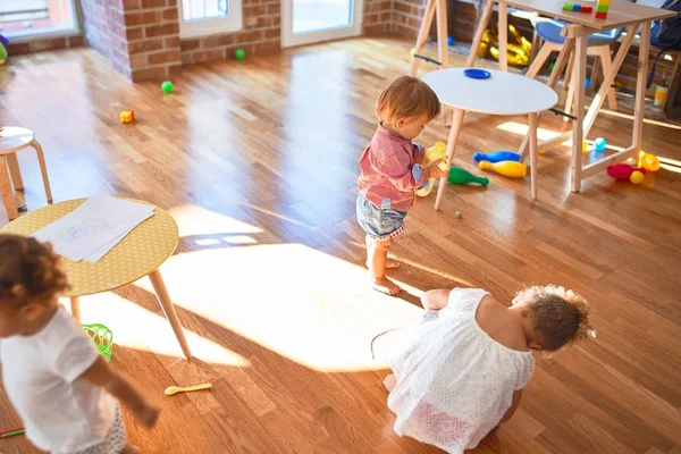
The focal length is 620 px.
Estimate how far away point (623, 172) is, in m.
2.938
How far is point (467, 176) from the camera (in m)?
2.781
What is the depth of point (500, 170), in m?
2.877
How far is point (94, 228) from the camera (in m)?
1.566
